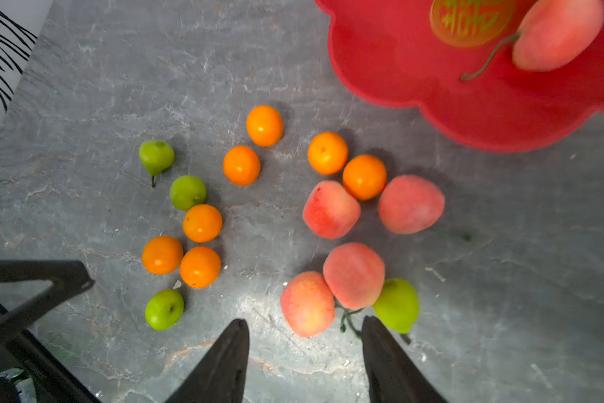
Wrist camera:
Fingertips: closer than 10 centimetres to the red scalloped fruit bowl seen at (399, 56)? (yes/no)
No.
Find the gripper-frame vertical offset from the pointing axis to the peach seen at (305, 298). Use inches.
1.6 inches down.
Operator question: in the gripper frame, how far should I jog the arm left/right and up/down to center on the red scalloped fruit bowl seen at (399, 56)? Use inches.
3.2 inches right, 4.1 inches up.
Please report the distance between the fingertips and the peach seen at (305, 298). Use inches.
~2.6 inches.
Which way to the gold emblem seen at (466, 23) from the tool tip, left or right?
Right.
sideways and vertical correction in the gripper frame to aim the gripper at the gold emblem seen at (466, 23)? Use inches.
5.2 inches right, 5.0 inches up.
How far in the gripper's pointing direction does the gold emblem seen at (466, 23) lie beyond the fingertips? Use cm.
~16.4 centimetres.
